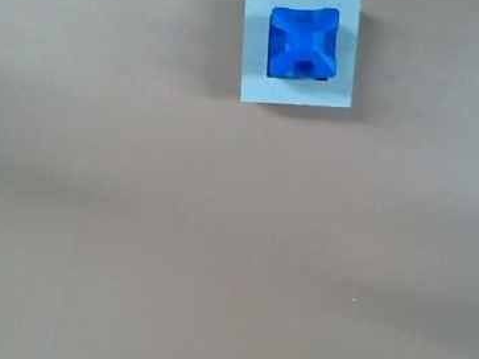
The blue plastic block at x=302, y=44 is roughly 4.6 centimeters across.
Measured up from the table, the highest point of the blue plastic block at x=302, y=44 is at 13.8 centimeters.
